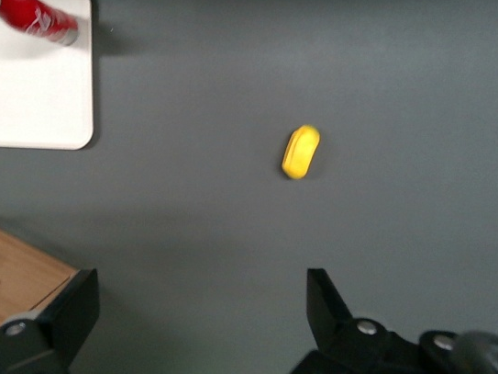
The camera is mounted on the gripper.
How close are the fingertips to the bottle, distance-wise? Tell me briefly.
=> Looks like 0.449 m.
